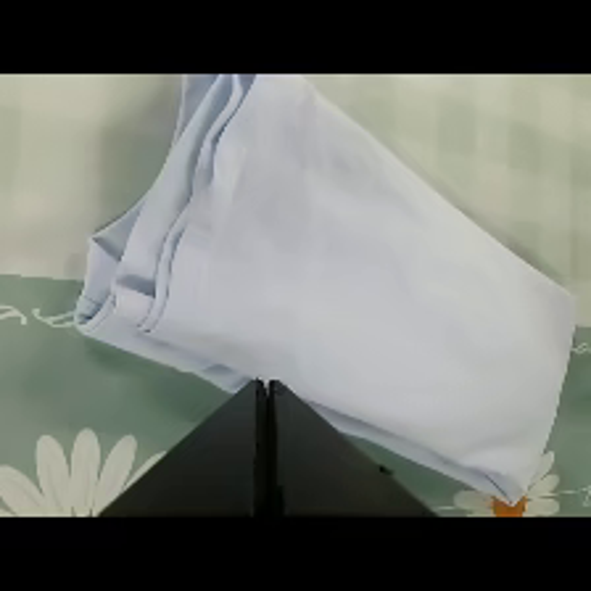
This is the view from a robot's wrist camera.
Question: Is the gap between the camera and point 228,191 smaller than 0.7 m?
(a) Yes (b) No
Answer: (a)

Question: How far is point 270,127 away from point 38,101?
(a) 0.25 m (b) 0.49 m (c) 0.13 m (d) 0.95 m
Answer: (c)

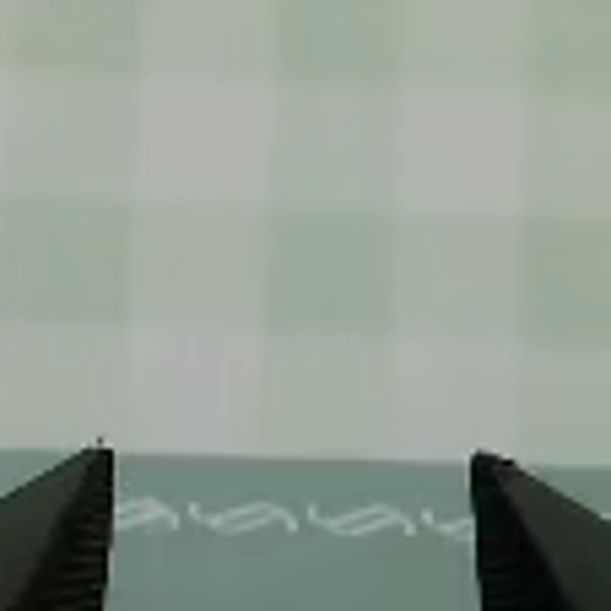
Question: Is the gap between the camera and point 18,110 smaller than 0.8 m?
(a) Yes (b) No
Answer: (a)

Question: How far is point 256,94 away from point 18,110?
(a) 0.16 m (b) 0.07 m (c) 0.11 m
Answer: (b)

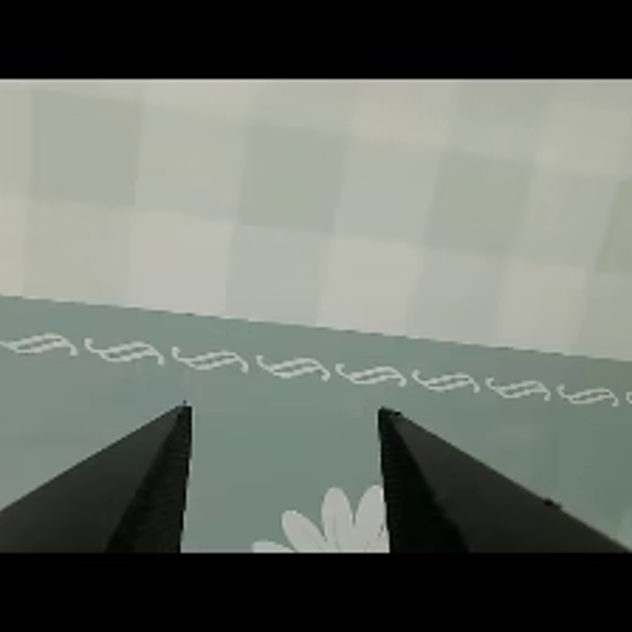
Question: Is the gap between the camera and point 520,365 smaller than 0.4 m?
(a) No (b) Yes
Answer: (b)

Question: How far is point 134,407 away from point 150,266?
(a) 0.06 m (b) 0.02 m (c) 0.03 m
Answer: (a)

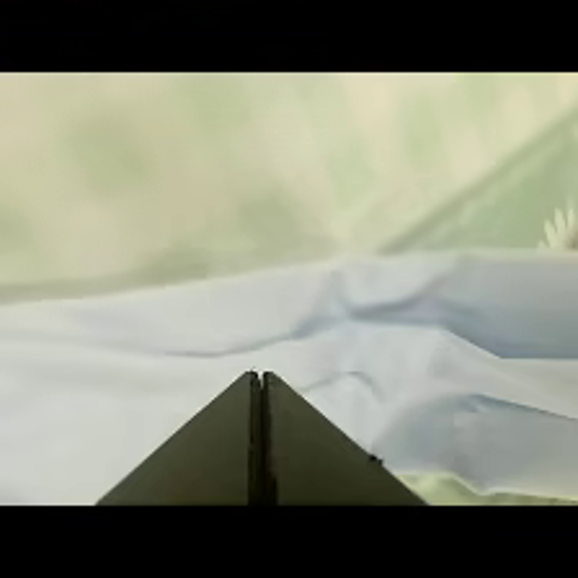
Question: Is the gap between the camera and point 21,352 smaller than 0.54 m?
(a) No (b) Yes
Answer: (b)

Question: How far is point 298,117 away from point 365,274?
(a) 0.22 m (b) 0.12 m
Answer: (b)

